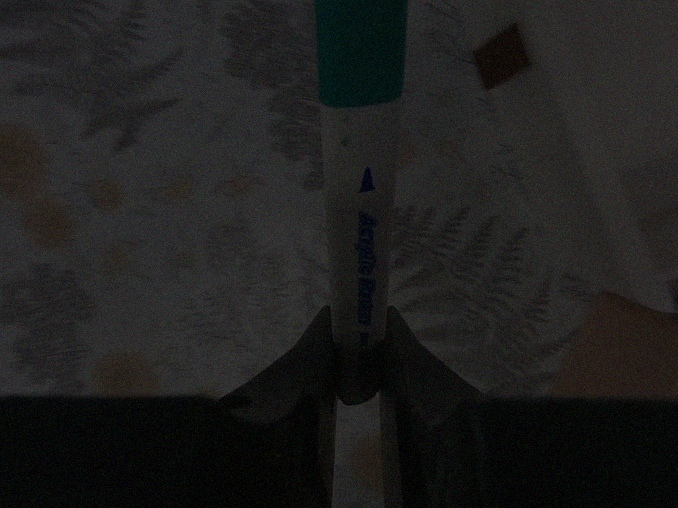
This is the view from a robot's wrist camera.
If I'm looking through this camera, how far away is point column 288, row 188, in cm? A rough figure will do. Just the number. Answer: 27
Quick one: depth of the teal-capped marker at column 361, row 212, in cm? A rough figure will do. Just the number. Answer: 8
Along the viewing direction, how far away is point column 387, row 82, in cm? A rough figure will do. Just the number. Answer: 7
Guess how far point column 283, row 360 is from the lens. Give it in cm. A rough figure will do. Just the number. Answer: 10
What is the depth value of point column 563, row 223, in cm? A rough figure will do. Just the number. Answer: 24
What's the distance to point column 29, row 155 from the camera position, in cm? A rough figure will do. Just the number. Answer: 27
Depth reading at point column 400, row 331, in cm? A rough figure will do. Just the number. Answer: 11
